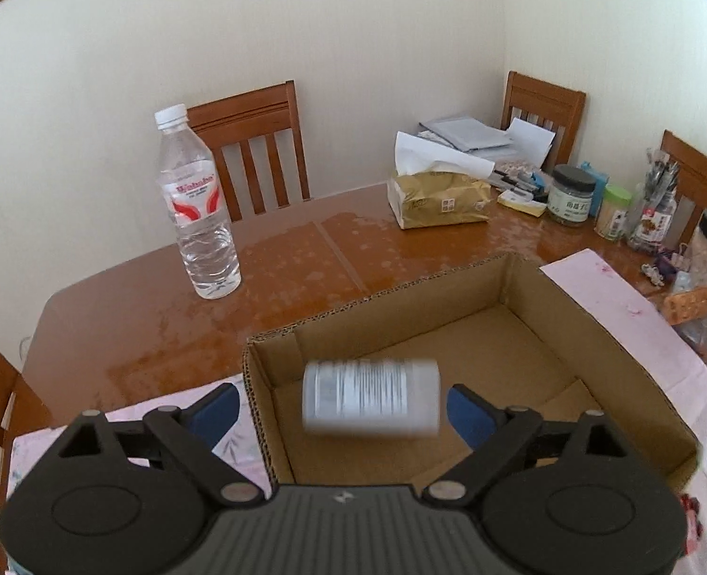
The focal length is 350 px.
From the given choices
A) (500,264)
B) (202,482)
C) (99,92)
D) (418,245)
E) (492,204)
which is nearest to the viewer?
(202,482)

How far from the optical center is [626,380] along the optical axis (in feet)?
0.643

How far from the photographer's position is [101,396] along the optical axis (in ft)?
0.941

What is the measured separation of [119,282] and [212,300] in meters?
0.186

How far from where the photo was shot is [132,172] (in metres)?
0.913

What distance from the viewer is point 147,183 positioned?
95.7 centimetres

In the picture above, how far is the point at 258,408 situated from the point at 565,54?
142.5cm

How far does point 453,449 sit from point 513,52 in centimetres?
153.2

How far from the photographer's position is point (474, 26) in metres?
1.051

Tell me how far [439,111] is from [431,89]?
101mm

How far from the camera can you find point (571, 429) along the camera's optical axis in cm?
8.0

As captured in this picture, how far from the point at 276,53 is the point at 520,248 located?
0.943m

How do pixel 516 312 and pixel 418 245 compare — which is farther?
pixel 418 245

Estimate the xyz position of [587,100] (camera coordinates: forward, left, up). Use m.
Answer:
(0.909, -0.823, 0.667)

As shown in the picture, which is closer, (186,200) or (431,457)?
(431,457)

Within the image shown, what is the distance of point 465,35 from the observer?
3.494 ft

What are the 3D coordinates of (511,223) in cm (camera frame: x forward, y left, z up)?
(47.4, -23.1, 9.5)

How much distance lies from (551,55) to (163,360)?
1.481 m

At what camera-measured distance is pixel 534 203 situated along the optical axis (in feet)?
1.632

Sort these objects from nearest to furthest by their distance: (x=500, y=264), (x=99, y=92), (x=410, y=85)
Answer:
1. (x=500, y=264)
2. (x=99, y=92)
3. (x=410, y=85)

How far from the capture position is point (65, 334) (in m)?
0.362

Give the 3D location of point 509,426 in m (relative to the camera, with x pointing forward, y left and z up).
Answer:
(0.082, -0.042, -0.037)
